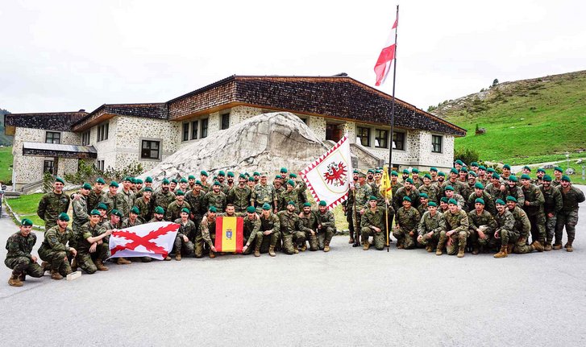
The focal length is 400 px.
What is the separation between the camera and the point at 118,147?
27.9m

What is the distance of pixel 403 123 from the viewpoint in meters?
30.7

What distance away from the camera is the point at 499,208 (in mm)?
9117

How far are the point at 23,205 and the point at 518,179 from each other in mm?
24281

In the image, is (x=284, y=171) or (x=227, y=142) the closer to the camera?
(x=284, y=171)

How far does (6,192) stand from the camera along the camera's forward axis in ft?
99.9

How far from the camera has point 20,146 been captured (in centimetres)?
3672

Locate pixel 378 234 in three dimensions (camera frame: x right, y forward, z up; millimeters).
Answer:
(2190, 10227, -1570)

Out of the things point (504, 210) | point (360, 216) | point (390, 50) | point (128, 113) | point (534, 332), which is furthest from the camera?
point (128, 113)

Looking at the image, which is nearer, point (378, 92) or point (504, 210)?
point (504, 210)

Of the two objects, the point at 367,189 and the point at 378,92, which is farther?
the point at 378,92

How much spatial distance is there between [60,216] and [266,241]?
14.5ft

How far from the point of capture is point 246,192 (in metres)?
11.0

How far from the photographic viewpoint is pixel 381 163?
26.0 metres

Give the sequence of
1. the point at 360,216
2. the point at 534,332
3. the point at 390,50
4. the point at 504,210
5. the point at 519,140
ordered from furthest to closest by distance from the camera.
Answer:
the point at 519,140 → the point at 390,50 → the point at 360,216 → the point at 504,210 → the point at 534,332

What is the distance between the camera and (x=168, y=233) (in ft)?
29.3

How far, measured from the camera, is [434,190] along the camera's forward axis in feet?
35.5

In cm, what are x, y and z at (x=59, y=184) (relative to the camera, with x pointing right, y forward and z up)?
(-501, 855, -24)

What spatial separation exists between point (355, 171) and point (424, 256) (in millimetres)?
4208

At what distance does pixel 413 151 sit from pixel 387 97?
5.10m

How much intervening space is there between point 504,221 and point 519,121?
62.3 m

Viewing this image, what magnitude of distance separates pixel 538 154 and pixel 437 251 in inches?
1494

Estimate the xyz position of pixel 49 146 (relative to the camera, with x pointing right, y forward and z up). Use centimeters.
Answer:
(-1942, 3183, 219)
